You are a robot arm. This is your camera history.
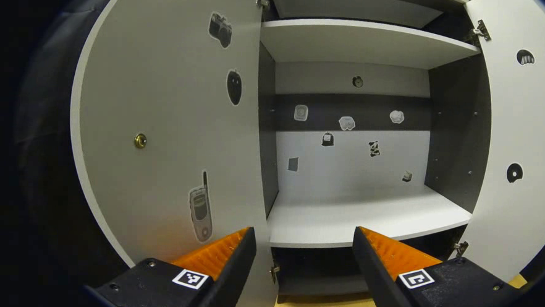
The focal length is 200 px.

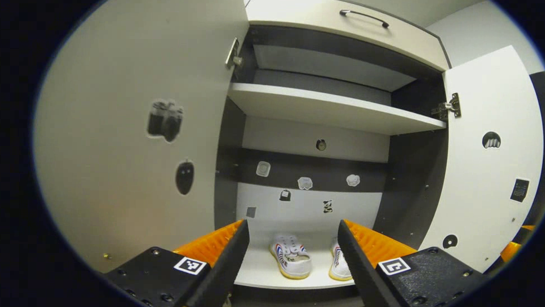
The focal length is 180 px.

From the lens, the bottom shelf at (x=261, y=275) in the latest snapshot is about 12.4 inches away.
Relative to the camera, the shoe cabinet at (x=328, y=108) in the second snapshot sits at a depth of 12.4 inches.
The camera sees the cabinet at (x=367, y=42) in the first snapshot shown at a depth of 12.0 inches.
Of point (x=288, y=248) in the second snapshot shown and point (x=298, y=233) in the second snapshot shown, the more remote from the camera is point (x=298, y=233) in the second snapshot shown.
